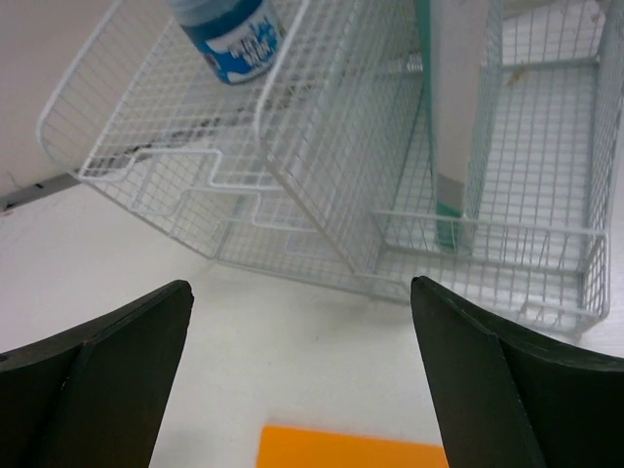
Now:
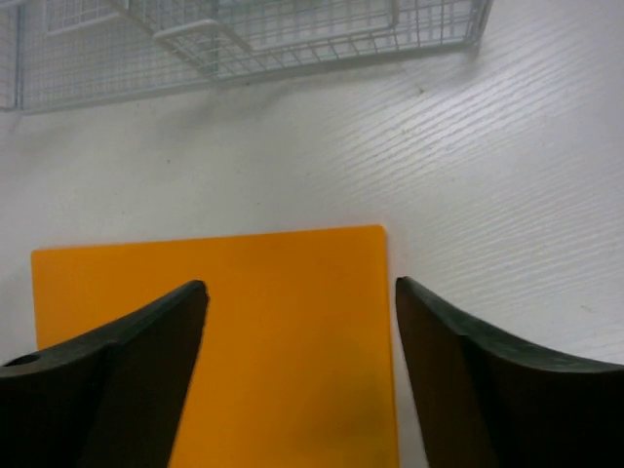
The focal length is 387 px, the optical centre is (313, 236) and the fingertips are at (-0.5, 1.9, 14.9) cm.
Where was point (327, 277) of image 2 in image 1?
out of view
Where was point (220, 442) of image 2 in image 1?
out of view
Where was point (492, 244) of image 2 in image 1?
out of view
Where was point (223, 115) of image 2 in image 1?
[373, 319]
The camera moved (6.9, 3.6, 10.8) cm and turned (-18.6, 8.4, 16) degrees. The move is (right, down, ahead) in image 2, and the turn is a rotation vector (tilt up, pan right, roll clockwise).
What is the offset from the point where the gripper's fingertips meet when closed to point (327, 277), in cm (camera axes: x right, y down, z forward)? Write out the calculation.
Match in image 1: out of view, so can't triangulate
Estimated depth ≈ 25.8 cm
Right of the camera = (x - centre x) × depth / focal length = (327 - 313) × 25.8 / 387 = 0.9 cm
Down from the camera = (y - centre y) × depth / focal length = (277 - 236) × 25.8 / 387 = 2.7 cm
Offset = (right, down, depth) - fingertips = (0.9, 2.7, 25.8) - (-0.5, 1.9, 14.9) = (1.4, 0.8, 10.9) cm
Between the fingers? no
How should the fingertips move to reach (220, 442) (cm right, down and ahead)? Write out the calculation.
Match in image 1: out of view, so can't triangulate
Estimated depth ≈ 27.8 cm
Right of the camera ≈ -6.8 cm
Down from the camera ≈ 14.9 cm
Offset = (right, down, depth) - fingertips = (-6.8, 14.9, 27.8) - (-0.5, 1.9, 14.9) = (-6.3, 13.0, 12.9) cm
Between the fingers? no
